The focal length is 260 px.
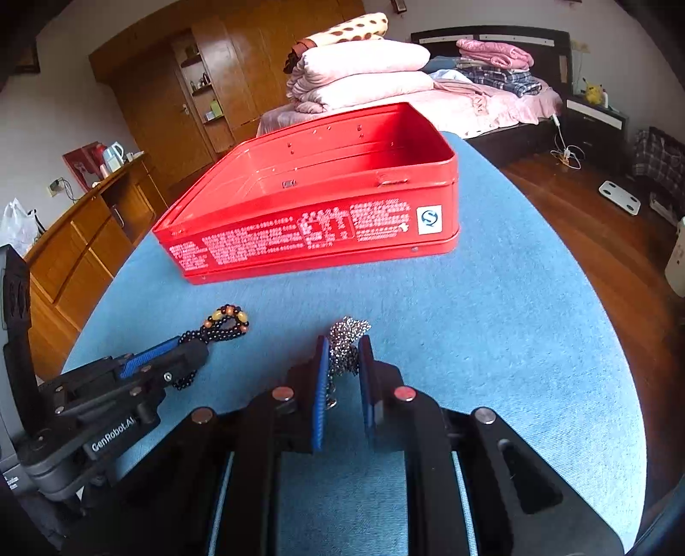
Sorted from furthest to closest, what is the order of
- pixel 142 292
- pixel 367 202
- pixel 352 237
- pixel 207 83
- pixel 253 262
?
pixel 207 83 → pixel 142 292 → pixel 253 262 → pixel 352 237 → pixel 367 202

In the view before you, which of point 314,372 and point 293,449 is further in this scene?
point 314,372

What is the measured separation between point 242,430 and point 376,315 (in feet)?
0.348

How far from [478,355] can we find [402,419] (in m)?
0.071

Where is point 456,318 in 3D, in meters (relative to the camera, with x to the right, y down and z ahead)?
(0.063, 0.021, 0.137)

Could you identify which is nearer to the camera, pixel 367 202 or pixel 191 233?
pixel 367 202

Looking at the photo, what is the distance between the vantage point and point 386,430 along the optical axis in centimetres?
6.7

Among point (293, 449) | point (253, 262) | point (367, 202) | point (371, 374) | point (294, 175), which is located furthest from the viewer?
point (294, 175)

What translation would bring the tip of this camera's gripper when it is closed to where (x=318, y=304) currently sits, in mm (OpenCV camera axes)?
(-17, -21, 41)

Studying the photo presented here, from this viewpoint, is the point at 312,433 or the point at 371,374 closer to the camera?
the point at 312,433

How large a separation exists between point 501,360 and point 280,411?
10.8 cm

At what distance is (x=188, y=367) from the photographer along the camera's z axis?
0.132 m

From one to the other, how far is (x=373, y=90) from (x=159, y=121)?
11.096ft

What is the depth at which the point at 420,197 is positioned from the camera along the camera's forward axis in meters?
0.145

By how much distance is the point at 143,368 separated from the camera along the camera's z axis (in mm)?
104

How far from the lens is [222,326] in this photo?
6.75 inches

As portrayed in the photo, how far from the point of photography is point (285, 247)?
0.182 meters

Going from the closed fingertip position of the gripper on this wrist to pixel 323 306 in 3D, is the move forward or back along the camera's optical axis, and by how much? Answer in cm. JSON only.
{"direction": "forward", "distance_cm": 3.8}

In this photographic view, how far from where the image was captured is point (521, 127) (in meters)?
1.067

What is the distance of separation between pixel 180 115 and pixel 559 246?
13.438 feet

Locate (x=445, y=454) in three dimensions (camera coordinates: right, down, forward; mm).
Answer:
(25, 43, 51)

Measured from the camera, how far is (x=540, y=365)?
0.102 metres

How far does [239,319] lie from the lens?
0.164 m

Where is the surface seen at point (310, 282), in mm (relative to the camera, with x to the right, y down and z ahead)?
(-23, 1, 186)

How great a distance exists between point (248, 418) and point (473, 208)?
0.222 m

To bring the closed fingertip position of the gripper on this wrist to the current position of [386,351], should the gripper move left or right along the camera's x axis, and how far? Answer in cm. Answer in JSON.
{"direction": "right", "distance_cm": 2.2}

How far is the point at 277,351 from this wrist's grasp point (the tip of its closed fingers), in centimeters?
4.7
